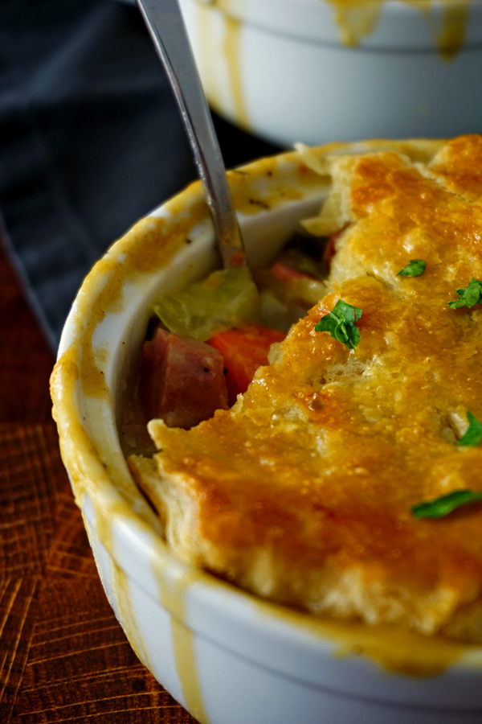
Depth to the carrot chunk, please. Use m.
0.317
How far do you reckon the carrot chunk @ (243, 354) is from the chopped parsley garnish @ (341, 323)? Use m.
0.031
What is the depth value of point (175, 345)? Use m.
0.312
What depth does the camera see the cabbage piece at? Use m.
0.336
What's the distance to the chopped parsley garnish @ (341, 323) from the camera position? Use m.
0.298
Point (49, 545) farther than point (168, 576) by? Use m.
0.102
